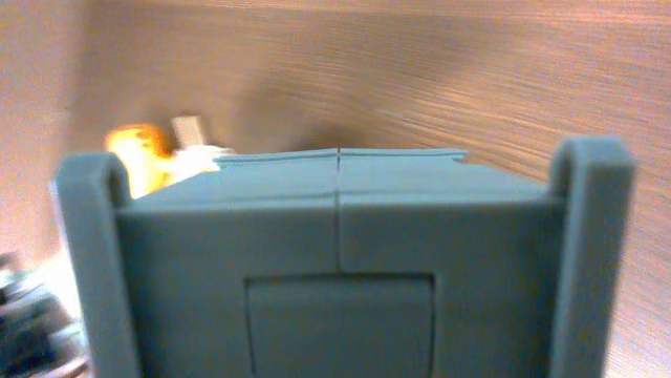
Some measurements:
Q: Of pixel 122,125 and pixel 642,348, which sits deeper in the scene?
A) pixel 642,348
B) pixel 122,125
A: B
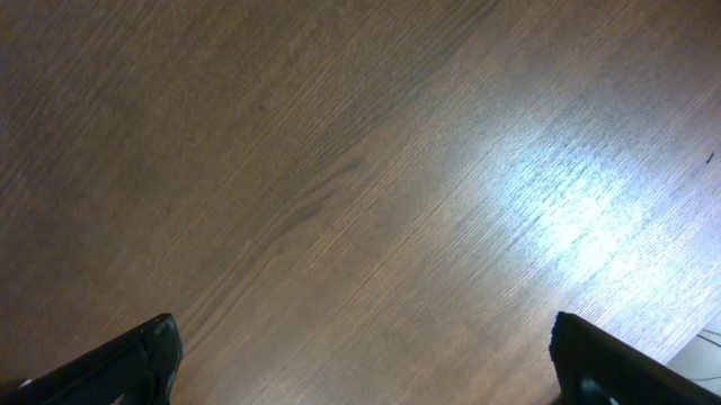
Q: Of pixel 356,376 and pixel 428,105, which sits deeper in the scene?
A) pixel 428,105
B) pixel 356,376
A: B
